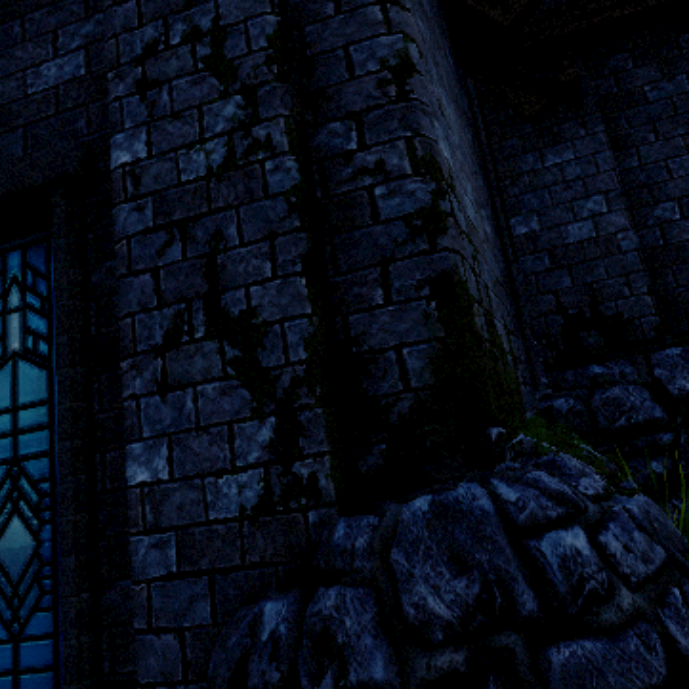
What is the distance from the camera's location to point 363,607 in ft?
7.16

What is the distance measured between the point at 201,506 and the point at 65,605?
2.78 ft

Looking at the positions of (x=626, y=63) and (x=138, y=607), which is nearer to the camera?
(x=138, y=607)

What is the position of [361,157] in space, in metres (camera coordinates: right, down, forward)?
(0.09, -0.88, 2.75)

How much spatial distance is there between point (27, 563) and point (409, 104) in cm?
294

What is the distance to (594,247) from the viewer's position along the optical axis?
4963 millimetres

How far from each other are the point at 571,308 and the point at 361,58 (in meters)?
3.07

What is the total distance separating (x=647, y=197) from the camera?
16.5 ft

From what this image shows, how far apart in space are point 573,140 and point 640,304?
1555mm

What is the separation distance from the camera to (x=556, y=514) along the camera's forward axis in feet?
6.98

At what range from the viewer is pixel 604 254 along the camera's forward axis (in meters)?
4.93

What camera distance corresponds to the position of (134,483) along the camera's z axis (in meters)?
2.80

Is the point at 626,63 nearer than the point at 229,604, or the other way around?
the point at 229,604

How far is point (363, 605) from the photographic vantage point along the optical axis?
2189 mm

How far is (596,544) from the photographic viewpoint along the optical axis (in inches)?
81.0

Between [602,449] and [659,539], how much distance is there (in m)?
2.38

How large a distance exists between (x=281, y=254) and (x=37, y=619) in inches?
86.0

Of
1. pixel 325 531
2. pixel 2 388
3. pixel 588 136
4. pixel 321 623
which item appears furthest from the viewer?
pixel 588 136

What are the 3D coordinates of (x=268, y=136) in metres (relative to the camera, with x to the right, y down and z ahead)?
(-0.34, -0.96, 2.71)

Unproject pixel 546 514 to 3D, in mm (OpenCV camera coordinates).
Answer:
(694, 561, 2115)

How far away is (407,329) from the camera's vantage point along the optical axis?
8.57 ft

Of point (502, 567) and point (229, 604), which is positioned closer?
point (502, 567)

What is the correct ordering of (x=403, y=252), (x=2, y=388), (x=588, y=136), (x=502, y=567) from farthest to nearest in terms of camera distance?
1. (x=588, y=136)
2. (x=2, y=388)
3. (x=403, y=252)
4. (x=502, y=567)
